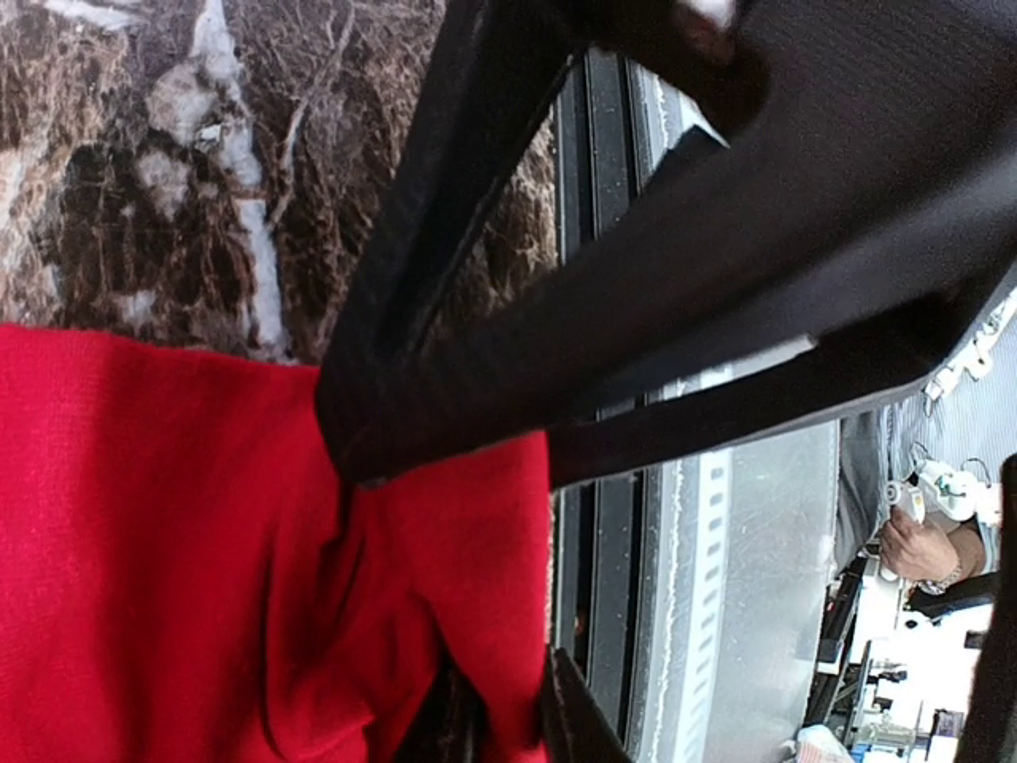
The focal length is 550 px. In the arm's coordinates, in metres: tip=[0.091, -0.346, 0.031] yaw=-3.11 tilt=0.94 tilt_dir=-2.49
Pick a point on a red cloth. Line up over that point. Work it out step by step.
Red cloth: at (196, 615)
Where the gripper would land: (443, 644)
Offset right in the picture ~ -0.049 m
Offset up in the picture ~ 0.017 m
Picture right, in the arm's axes = (cos(yaw), sin(yaw)) = (cos(-3.11), sin(-3.11)) = (-1.000, -0.032)
Picture up, in the arm's axes = (-sin(yaw), cos(yaw)) = (0.032, -1.000)
Move = offset right * picture right + offset up * picture up = -0.049 * (-1.000, -0.032) + 0.017 * (0.032, -1.000) = (0.050, -0.015) m
Goal = tip + move = (0.091, -0.346) + (0.050, -0.015) = (0.141, -0.361) m
Distance to move = sqrt(0.050**2 + (-0.015)**2) = 0.052 m
Lined up before moving (within 0.02 m)? 0.052 >= 0.02, so no
